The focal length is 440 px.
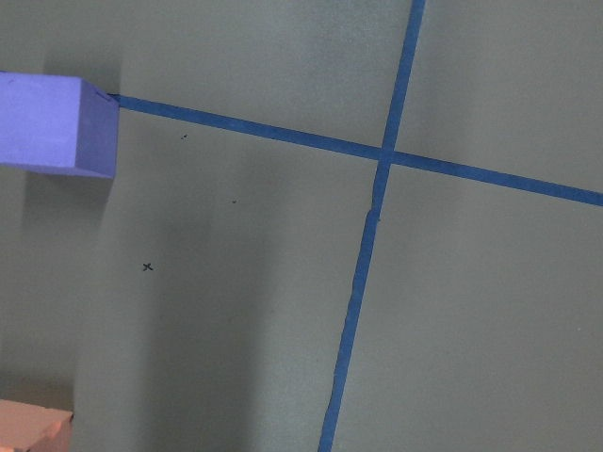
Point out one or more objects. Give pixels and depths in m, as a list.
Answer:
- purple block (52,122): 0.283 m

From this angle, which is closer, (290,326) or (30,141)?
(30,141)

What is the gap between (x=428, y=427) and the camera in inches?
13.47

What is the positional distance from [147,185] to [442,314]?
0.25 m

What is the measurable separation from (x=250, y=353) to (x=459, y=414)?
0.17 meters

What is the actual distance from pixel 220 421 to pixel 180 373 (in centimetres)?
4.9

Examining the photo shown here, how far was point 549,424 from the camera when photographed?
342mm

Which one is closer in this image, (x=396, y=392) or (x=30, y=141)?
(x=30, y=141)

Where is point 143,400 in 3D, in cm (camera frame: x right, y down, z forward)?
(-12.5, 13.9, 34.2)

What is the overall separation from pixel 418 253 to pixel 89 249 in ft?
0.85

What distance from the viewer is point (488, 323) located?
1.123 feet

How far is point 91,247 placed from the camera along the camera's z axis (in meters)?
0.34

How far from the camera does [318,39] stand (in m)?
0.34

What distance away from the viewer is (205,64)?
1.125 feet

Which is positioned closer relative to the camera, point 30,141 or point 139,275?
point 30,141

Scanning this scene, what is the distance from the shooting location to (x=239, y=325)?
1.123ft

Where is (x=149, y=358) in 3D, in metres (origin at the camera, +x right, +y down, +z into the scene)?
(-0.120, 0.105, 0.342)

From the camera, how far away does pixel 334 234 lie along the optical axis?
343 mm
